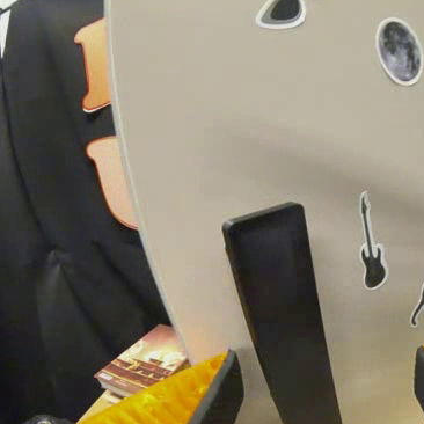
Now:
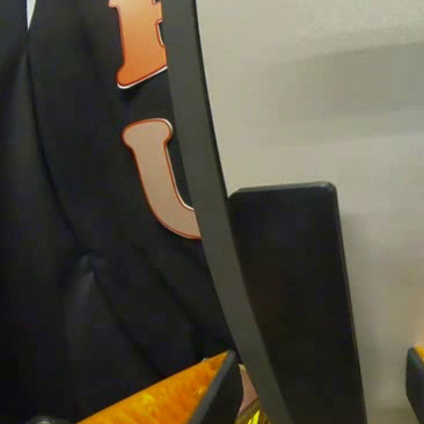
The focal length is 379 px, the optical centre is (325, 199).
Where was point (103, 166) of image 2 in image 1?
[69, 175]
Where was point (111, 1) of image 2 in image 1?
[77, 37]
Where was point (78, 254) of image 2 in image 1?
[47, 249]
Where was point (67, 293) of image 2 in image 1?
[39, 283]
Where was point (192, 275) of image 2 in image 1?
[138, 262]
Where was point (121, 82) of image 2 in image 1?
[86, 107]
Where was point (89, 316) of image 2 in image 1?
[58, 302]
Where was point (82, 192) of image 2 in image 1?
[51, 197]
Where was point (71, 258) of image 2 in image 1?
[42, 253]
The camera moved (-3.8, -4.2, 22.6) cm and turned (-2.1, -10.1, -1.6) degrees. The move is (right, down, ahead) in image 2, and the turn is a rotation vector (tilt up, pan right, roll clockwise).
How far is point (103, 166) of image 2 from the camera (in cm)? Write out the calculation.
Match in image 1: (69, 175)
Lens distortion: too large to triangulate
Estimated depth ≈ 74.4 cm
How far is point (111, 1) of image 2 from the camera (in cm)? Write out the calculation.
Match in image 1: (77, 37)
Lens distortion: too large to triangulate
Estimated depth ≈ 64.3 cm
